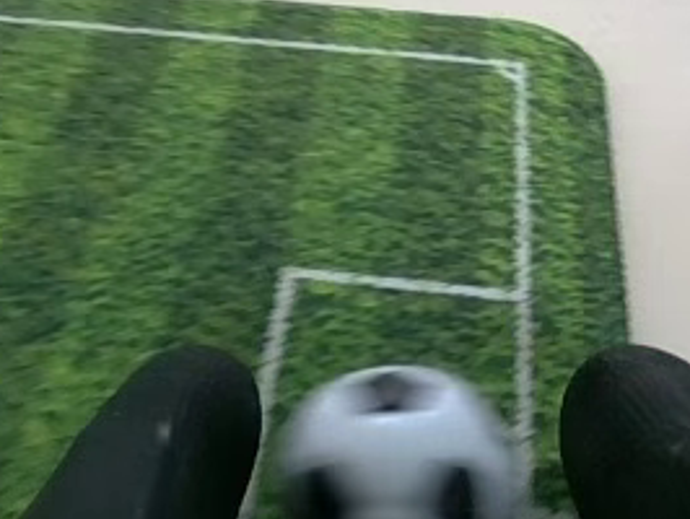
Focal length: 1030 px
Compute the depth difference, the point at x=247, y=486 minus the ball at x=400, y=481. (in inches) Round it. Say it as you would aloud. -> one inch
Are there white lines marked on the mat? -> Yes, the mat has white lines on it.
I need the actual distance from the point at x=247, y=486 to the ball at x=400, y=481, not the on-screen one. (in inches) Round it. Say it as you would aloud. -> one inch
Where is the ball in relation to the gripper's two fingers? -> The ball is between the two gripper fingers.
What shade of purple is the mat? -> It's green, not purple.
